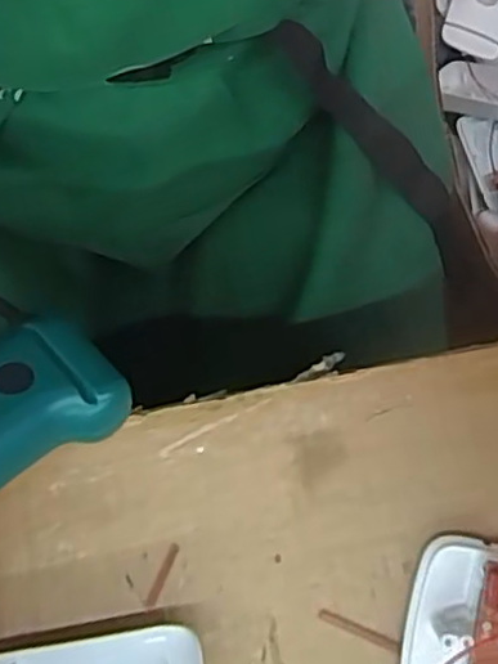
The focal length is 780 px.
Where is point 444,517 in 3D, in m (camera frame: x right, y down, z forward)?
(0.067, 0.062, 0.279)

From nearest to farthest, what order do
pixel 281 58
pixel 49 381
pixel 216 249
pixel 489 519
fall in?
1. pixel 49 381
2. pixel 489 519
3. pixel 281 58
4. pixel 216 249

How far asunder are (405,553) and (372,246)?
17.6 centimetres

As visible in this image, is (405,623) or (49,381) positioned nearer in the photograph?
(49,381)

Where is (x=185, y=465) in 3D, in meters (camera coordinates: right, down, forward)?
(-0.022, 0.044, 0.284)

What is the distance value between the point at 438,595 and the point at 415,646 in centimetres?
1.8

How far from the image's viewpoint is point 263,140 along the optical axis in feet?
1.26

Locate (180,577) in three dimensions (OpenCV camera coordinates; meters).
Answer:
(-0.023, 0.080, 0.282)

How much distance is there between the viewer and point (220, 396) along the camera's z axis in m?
0.29

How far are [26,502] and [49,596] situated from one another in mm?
32

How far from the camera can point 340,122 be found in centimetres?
39.1

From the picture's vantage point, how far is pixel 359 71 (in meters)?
0.39

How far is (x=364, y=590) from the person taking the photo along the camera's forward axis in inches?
11.07

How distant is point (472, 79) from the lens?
0.70 meters

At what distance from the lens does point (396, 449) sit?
282 mm

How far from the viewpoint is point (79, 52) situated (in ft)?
0.77

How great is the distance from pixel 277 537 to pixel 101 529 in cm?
6.1

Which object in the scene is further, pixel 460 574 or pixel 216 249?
pixel 216 249

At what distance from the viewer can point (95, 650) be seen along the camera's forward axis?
275 millimetres

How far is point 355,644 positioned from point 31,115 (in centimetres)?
25.3

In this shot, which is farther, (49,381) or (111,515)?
(111,515)

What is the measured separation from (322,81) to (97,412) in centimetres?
21.1

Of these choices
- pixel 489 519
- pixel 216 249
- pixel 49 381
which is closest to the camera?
pixel 49 381
